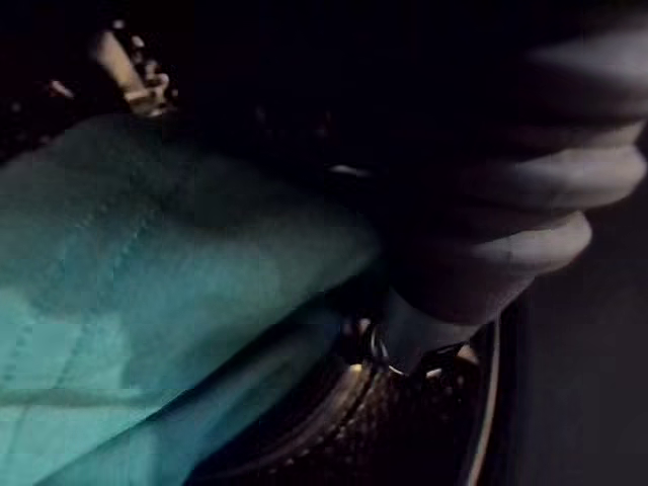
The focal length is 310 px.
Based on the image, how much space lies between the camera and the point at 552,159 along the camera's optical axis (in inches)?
2.46

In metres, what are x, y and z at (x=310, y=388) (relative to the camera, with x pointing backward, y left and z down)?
(-0.124, 0.009, 0.054)

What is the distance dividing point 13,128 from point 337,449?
17.5 cm

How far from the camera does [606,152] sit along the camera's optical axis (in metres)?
0.06

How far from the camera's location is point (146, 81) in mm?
119

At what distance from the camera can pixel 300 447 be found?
0.12 m

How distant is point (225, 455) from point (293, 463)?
0.082ft

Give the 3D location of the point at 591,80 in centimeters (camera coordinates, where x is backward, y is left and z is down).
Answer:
(-5.9, -4.9, -3.3)

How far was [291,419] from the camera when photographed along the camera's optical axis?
0.12 meters

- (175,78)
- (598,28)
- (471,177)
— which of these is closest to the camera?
(598,28)

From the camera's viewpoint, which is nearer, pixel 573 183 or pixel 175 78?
pixel 573 183

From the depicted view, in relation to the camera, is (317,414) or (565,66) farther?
(317,414)

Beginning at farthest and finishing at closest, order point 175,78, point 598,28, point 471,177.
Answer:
1. point 175,78
2. point 471,177
3. point 598,28

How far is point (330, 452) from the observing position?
0.12 meters

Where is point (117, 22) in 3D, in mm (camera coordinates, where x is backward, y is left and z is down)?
(-113, 79, -85)

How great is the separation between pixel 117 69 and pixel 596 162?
15.9 cm

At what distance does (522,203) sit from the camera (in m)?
0.07

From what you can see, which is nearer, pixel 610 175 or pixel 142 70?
pixel 610 175

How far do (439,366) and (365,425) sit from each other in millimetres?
38

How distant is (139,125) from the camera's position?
0.10m

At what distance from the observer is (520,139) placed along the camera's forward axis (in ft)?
0.20

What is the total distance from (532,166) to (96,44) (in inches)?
6.03
